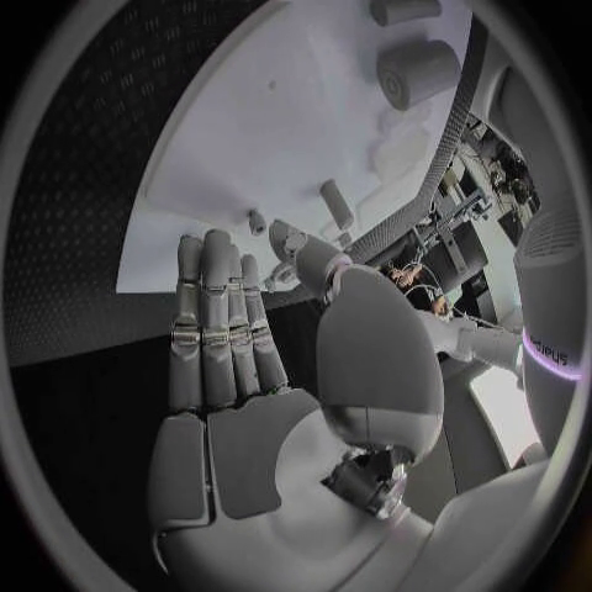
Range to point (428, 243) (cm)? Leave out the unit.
110.5
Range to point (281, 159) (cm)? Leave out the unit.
10.4
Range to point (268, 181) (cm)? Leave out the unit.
11.5
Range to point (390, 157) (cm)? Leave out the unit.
14.9
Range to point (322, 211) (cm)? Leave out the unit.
19.3
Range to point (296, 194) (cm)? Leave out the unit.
14.2
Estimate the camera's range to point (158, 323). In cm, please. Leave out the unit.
22.4
